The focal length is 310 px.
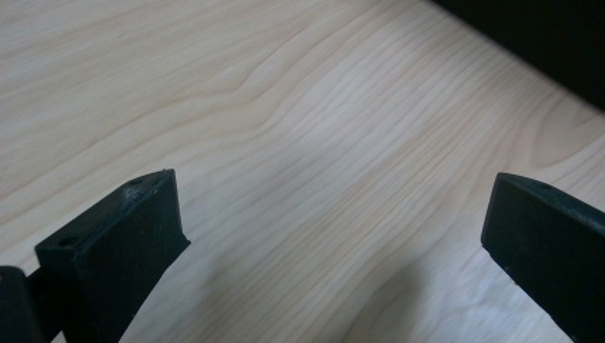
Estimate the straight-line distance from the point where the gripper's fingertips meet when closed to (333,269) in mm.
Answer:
28

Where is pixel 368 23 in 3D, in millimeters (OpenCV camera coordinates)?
(38, -85, 178)

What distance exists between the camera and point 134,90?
0.149 m

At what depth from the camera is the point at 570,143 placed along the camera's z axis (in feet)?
0.471

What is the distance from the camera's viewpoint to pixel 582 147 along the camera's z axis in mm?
143

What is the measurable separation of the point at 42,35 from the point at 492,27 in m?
0.244

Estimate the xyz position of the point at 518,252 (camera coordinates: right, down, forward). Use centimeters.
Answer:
(5.5, 2.0, 7.8)

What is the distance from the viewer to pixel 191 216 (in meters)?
0.121

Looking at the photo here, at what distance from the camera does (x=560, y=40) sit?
148mm

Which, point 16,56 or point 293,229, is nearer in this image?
point 293,229

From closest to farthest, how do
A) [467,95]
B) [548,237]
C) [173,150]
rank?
[548,237] → [173,150] → [467,95]

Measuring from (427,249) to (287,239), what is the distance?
54 millimetres

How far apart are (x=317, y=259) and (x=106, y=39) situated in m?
0.160

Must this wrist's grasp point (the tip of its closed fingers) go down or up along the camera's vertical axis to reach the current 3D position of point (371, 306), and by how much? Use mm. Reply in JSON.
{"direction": "down", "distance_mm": 40}

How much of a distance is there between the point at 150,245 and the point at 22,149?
0.106m

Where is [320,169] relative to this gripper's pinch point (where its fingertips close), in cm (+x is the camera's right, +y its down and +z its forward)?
(-0.2, -0.9, 1.9)

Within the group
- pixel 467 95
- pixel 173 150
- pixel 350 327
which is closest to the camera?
pixel 350 327

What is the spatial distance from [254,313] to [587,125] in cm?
17.5

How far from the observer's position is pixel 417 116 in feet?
0.485

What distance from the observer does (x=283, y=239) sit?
118 mm

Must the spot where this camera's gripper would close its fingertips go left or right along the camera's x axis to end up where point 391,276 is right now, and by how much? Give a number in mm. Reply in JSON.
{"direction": "right", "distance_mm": 23}

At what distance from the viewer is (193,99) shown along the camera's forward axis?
14.8 cm

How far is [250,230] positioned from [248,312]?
0.029m

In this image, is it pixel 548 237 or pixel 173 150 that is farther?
pixel 173 150

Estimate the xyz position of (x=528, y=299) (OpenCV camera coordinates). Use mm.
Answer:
(82, 46, 111)

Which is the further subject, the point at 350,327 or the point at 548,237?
the point at 350,327

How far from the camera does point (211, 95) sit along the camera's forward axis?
0.489ft
